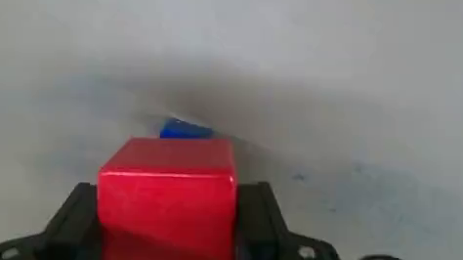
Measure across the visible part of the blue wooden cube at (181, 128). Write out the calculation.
Real span ≈ 3.3 cm
Opposite edges: (161, 128), (209, 128)
Span in pixels = 209 - 161 = 48 px
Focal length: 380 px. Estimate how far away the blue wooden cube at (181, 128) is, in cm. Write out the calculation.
Depth = focal length · real span / span in pixels = 380 · 3.3 / 48 = 26.1 cm
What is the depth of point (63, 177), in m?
0.26
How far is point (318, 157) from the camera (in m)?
0.25
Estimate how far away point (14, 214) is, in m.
0.27
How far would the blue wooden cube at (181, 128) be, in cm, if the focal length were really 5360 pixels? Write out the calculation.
Depth = focal length · real span / span in pixels = 5360 · 3.3 / 48 = 368.5 cm
